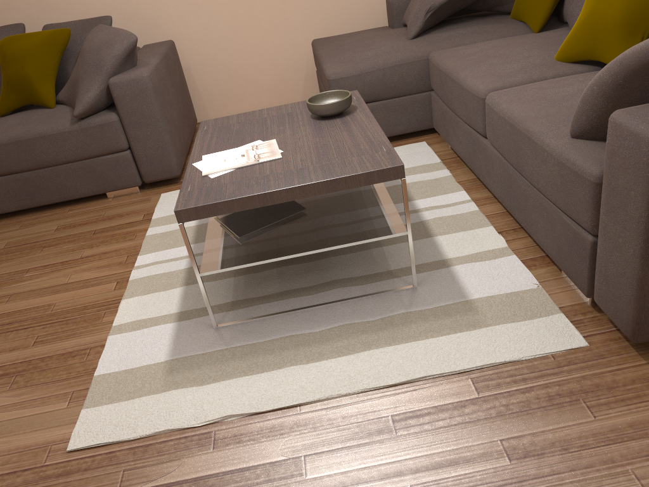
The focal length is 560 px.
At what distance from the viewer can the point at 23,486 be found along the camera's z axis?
178 centimetres

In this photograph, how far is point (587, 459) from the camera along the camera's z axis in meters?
1.53

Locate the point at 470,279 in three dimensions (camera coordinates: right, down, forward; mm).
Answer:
(601, 150, 2313)

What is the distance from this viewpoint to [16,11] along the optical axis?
4.48 metres

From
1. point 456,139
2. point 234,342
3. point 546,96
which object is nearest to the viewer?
point 234,342

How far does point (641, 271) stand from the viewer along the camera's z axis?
5.39 feet

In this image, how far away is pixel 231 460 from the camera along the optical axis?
1730 mm

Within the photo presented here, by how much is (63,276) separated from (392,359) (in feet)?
6.26

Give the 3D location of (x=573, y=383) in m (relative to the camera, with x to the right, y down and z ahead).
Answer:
(0.78, 0.44, 1.76)

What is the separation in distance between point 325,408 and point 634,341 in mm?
1004

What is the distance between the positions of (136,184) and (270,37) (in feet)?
6.14

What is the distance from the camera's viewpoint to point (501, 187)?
8.75 ft

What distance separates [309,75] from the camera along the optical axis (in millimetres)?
4957

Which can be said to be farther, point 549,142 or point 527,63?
point 527,63

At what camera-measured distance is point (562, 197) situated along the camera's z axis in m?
2.02

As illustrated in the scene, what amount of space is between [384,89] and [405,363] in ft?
7.07

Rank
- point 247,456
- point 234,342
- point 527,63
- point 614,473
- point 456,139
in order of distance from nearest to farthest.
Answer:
point 614,473, point 247,456, point 234,342, point 527,63, point 456,139

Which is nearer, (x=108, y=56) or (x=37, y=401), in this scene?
(x=37, y=401)

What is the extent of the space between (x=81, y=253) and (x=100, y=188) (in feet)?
2.41

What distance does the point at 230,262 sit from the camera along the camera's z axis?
2.23 meters

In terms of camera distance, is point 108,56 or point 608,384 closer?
point 608,384

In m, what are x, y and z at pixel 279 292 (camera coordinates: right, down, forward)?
(-0.20, 0.21, 2.47)

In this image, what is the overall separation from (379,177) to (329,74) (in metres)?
1.71
